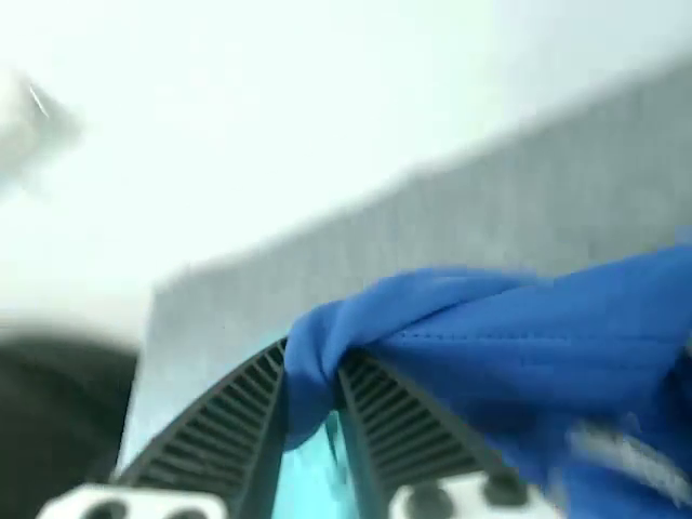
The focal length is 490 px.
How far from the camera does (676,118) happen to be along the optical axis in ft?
1.32

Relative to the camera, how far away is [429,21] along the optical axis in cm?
40.0

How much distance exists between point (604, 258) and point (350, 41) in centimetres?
26.9

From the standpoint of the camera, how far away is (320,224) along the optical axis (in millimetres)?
561

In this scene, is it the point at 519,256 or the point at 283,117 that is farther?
the point at 283,117

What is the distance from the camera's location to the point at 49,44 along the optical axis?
0.41 metres

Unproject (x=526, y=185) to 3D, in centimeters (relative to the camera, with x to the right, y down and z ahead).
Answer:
(16.6, -6.8, 44.4)

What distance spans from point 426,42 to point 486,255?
0.619 ft

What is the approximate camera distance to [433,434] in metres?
0.09

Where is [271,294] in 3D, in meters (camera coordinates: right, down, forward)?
(-0.080, 0.038, 0.544)

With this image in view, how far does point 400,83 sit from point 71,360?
682mm

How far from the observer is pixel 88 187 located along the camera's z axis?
53.9cm

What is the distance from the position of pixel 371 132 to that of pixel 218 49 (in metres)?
0.16

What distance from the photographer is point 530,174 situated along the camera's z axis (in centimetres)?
44.7

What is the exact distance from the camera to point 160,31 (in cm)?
40.4

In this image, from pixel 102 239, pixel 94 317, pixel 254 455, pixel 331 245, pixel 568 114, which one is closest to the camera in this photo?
pixel 254 455

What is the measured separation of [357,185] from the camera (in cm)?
54.3

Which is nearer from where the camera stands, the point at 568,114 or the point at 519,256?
the point at 519,256

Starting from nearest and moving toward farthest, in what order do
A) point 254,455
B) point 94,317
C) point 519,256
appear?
point 254,455, point 519,256, point 94,317

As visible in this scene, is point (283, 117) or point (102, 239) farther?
point (102, 239)

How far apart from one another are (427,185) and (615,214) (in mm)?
178

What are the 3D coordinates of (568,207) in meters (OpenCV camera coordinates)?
(0.189, -0.045, 0.412)

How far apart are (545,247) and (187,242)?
1.384 ft
